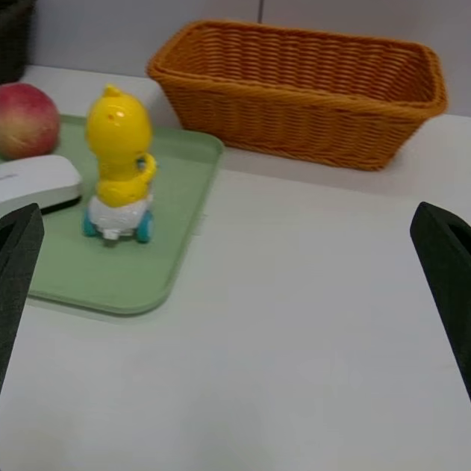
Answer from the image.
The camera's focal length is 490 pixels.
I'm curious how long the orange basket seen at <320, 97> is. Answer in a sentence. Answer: It's about 0.266 m long.
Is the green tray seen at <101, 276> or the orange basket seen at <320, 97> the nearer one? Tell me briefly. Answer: Going with the green tray.
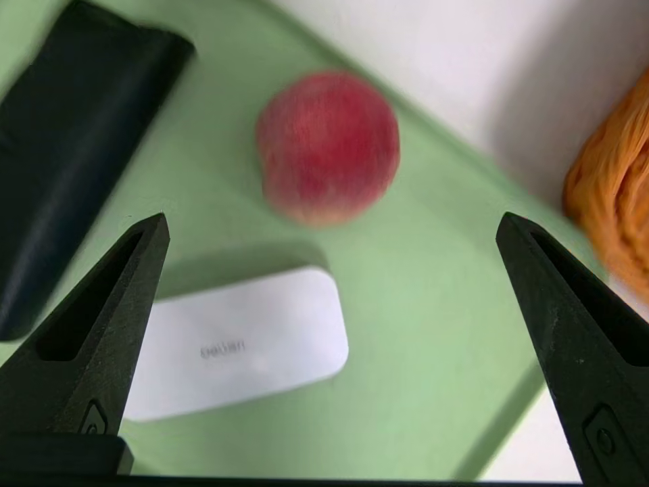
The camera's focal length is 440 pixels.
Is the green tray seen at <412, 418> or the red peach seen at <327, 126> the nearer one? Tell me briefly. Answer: Going with the red peach.
